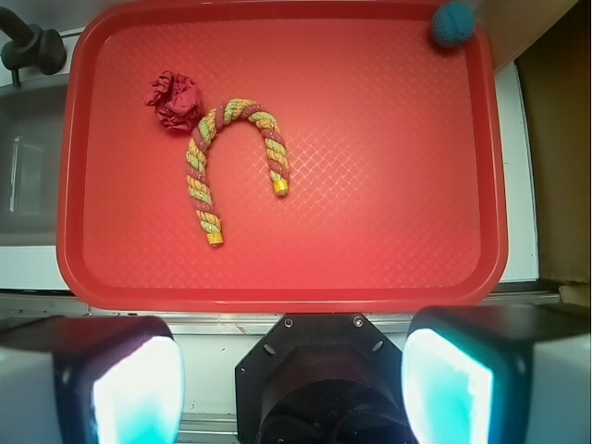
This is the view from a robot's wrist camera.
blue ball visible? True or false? True.
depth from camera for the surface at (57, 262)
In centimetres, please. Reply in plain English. 27.2 cm, roughly.
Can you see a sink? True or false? True.
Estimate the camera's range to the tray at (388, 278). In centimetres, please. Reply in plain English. It's roughly 27.3 cm from the lens.
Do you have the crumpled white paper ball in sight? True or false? False.
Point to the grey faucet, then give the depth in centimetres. (27, 46), 26.8 cm
